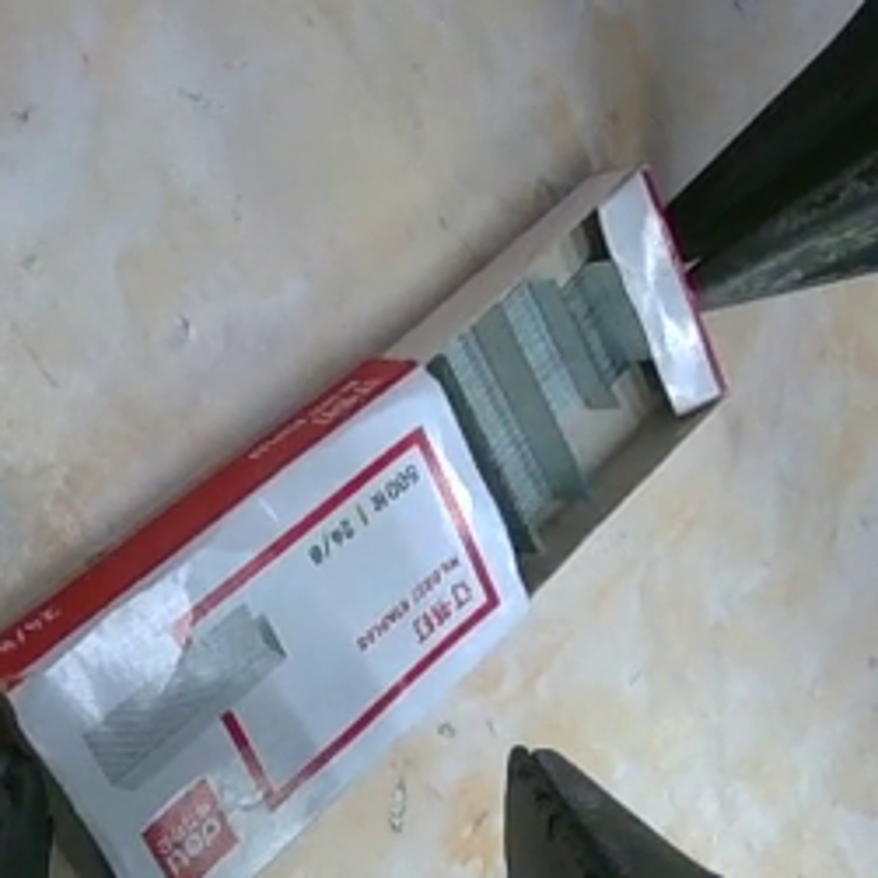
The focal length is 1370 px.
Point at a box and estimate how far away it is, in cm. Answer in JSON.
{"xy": [215, 680], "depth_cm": 15.3}
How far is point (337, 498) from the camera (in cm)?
16.1
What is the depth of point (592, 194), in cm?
19.4
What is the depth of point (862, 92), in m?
0.171
